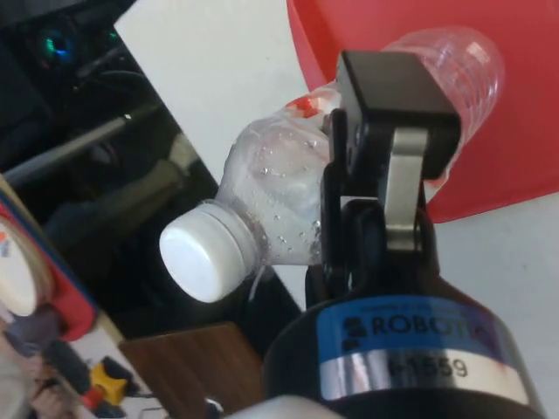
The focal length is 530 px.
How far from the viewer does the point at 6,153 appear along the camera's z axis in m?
1.419

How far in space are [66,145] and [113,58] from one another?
0.274 metres

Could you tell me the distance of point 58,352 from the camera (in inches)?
51.91

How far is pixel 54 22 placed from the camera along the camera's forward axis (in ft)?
4.358

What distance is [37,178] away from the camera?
4.700ft

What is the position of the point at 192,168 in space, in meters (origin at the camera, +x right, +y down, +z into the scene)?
(-0.308, -0.177, 1.846)

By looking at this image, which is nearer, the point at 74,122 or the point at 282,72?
the point at 282,72

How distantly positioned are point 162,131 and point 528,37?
1.538m

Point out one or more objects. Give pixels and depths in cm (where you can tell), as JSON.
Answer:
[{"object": "bottle", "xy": [280, 201]}, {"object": "tray", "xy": [525, 131], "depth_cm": 41.9}]

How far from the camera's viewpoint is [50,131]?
1347 mm

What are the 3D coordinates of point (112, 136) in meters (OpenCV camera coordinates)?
(-0.525, -0.256, 1.659)

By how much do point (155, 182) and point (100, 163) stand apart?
0.463 m

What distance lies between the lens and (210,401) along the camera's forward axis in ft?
3.343

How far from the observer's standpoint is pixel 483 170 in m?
0.453

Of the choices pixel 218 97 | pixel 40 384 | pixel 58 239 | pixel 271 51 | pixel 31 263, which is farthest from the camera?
pixel 58 239

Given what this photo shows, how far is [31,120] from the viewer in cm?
130.2

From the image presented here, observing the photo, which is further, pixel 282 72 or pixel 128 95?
pixel 128 95

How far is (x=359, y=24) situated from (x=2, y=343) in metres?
1.335
